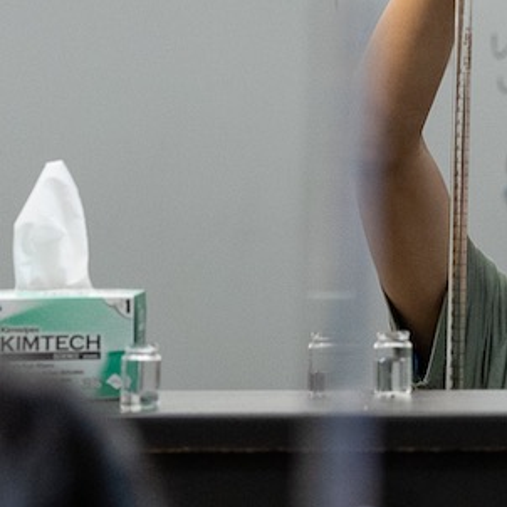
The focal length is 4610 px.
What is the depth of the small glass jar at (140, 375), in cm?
310.1
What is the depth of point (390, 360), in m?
3.165
